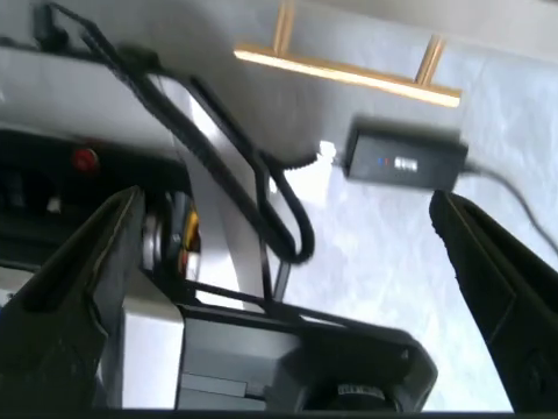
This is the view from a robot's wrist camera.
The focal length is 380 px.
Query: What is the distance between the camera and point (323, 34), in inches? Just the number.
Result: 26.7
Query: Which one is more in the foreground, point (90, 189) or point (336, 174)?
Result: point (90, 189)
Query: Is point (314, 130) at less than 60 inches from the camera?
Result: Yep.
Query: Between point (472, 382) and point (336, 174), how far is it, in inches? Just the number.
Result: 34.7
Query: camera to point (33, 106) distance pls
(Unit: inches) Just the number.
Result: 18.7
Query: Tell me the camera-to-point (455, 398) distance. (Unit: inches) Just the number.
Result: 49.6
